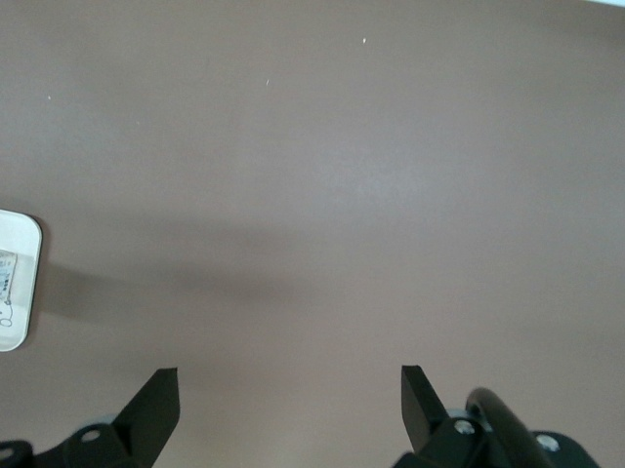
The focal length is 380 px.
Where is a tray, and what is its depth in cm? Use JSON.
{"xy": [17, 283], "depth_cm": 58.1}
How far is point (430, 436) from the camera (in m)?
0.111
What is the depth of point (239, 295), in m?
0.594
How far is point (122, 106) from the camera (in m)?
0.561
